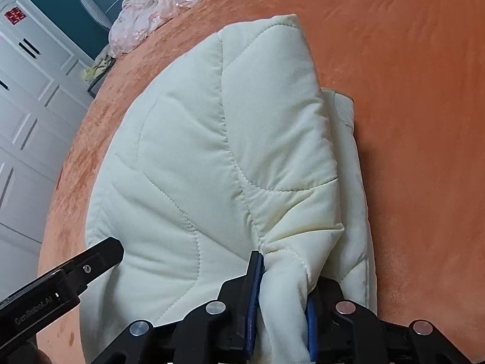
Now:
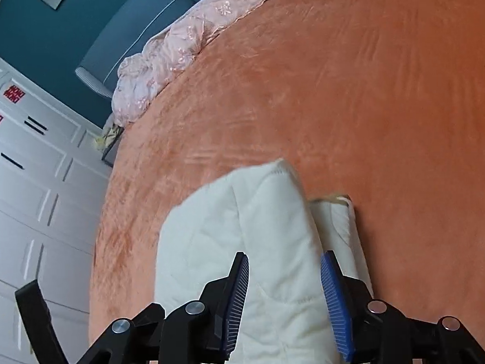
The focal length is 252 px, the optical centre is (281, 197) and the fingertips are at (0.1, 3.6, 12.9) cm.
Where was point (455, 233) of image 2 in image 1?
[463, 170]
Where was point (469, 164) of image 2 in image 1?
[481, 109]
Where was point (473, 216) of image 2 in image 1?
[484, 157]
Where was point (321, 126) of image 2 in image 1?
[323, 51]
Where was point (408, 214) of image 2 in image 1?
[412, 142]
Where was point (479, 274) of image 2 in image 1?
out of view
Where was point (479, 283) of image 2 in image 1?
out of view
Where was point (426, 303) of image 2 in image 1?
[429, 239]
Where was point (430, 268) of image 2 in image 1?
[435, 200]
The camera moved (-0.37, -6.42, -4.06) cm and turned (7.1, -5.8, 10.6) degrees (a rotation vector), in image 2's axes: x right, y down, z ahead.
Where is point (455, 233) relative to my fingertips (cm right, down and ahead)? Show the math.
In image 1: (463, 170)
Lens distortion: too large to triangulate
Depth by eye ≈ 18.5 cm
Right of the camera ≈ 15.5 cm
Down from the camera ≈ 3.2 cm
From the fingertips = (right, down, depth) - fingertips = (15.5, 3.2, 18.5) - (0.1, 3.6, 12.9) = (15.4, -0.4, 5.6) cm
Would closing now pinch that exact spot? no
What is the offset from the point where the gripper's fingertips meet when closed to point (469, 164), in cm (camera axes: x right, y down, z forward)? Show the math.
In image 1: (481, 109)
Lens distortion: too large to triangulate
Depth by eye ≈ 19.7 cm
Right of the camera ≈ 18.6 cm
Down from the camera ≈ -3.3 cm
From the fingertips = (right, down, depth) - fingertips = (18.6, -3.3, 19.7) - (0.1, 3.6, 12.9) = (18.5, -6.9, 6.8) cm
Would closing now pinch that exact spot? no
